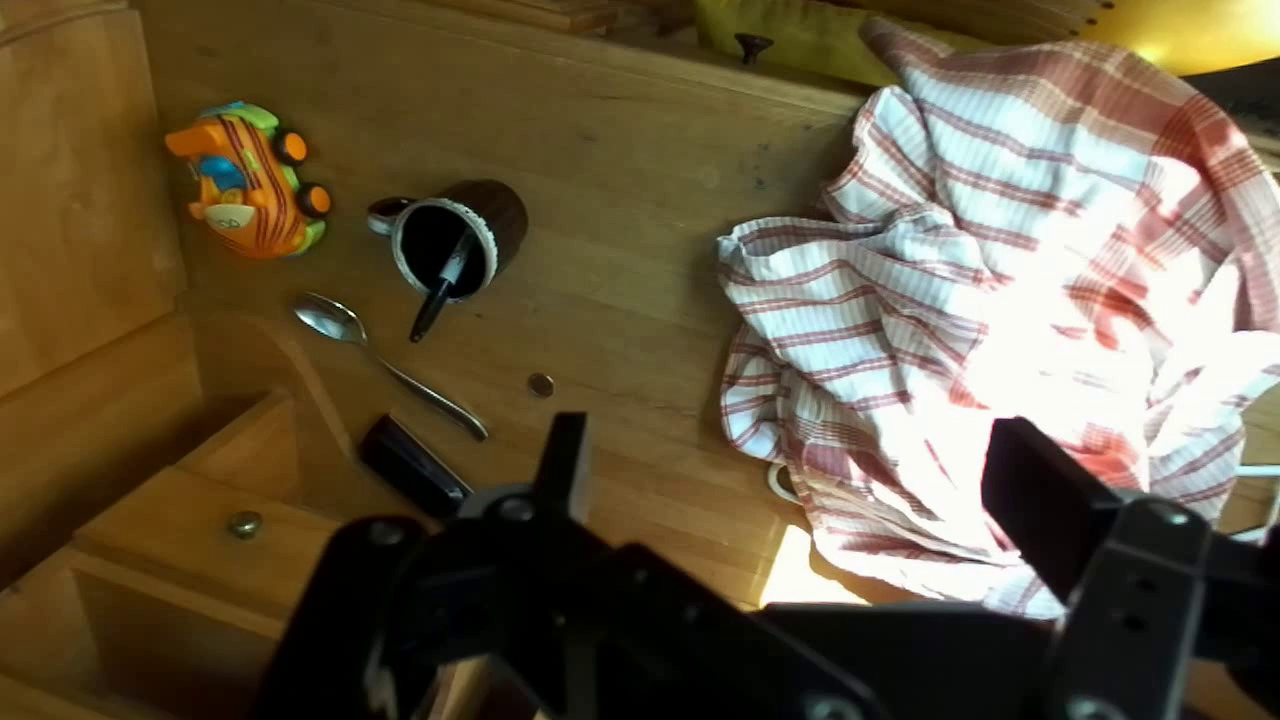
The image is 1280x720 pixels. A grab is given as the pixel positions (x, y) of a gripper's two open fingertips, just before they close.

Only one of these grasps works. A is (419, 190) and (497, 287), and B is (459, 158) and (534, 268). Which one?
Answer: A

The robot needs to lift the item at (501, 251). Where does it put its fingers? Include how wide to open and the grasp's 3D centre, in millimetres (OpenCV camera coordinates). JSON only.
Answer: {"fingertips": [[418, 187], [493, 293]], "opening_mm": 90, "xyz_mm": [-136, -88, 529]}

